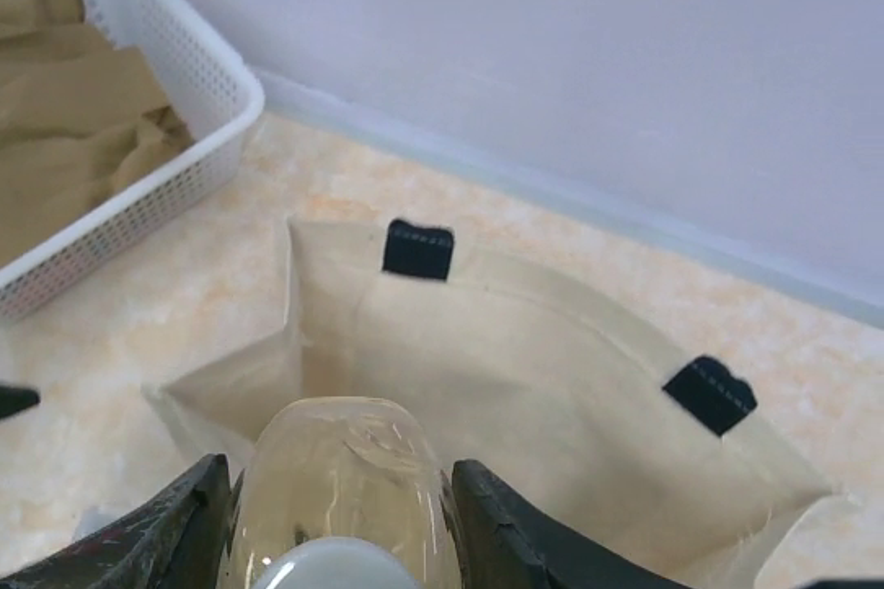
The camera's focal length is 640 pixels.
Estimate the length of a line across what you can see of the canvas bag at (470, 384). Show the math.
True span ≈ 27.5 cm
Edges: (271, 333), (819, 474)
Apparent span = √((819 - 271)² + (474 - 333)²) = 566 px
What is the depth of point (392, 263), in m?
0.36
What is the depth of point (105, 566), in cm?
8.2
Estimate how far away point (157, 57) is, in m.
0.65
